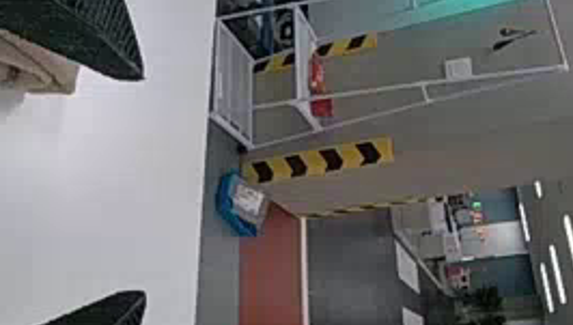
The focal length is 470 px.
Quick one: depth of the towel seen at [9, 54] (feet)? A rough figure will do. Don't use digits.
one foot
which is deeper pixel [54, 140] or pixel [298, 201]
pixel [298, 201]
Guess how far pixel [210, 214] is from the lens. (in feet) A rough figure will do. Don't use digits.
seven feet
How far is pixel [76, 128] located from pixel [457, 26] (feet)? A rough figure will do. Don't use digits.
seven feet
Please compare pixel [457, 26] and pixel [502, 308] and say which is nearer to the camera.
pixel [457, 26]
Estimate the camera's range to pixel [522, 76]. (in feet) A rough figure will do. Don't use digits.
seven feet
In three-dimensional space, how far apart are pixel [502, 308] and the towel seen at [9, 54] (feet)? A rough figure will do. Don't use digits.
forty-eight feet
